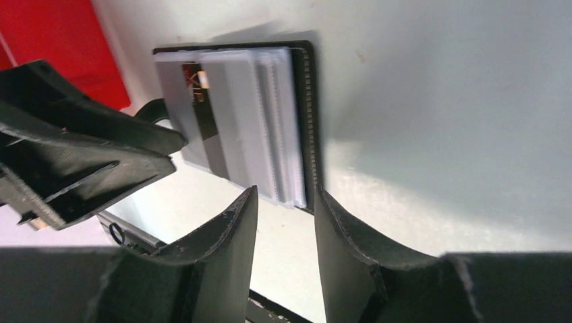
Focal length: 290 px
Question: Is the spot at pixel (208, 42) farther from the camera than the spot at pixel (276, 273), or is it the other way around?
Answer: The spot at pixel (276, 273).

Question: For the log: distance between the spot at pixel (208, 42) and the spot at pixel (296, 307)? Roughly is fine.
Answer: Around 229 millimetres.

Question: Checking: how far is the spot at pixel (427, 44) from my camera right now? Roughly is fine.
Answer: Around 110 millimetres.

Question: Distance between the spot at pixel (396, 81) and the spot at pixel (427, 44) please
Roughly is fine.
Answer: Around 18 millimetres.

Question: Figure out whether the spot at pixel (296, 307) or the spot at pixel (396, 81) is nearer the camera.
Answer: The spot at pixel (396, 81).

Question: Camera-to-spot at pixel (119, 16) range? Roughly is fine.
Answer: Around 254 millimetres.

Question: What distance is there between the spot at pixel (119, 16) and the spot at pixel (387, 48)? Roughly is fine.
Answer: Around 246 millimetres.

